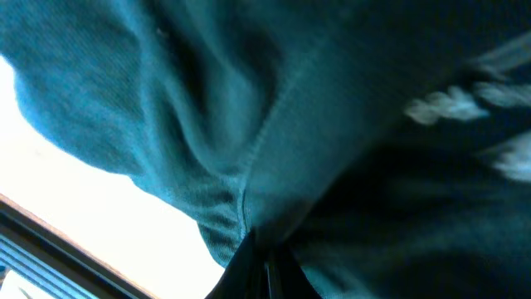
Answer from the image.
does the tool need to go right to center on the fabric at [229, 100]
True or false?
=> false
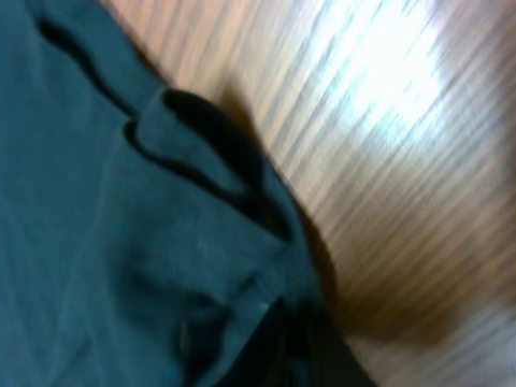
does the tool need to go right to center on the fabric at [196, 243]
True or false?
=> false
